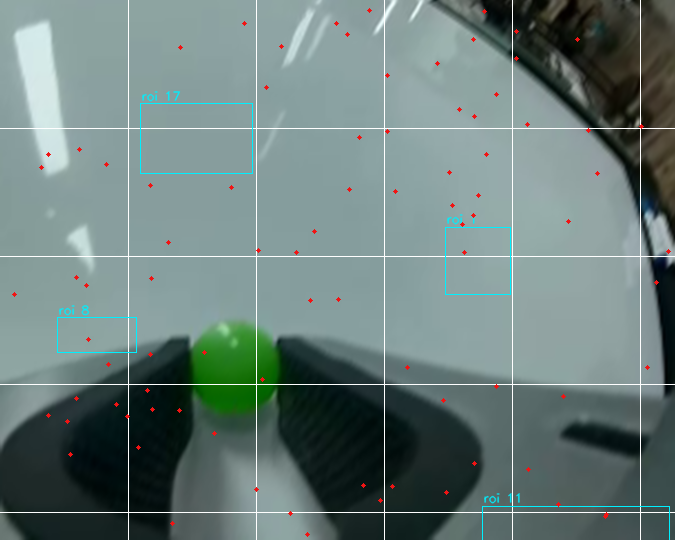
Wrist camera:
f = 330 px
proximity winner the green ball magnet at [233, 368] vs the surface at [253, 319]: green ball magnet at [233, 368]
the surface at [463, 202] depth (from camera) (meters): 0.241
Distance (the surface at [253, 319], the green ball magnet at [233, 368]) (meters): 0.034
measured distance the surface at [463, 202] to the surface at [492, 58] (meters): 0.417
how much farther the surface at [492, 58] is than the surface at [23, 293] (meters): 0.394
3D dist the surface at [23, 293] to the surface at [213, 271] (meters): 0.078
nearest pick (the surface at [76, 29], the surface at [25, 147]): surface at [25, 147]
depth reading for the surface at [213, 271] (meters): 0.137
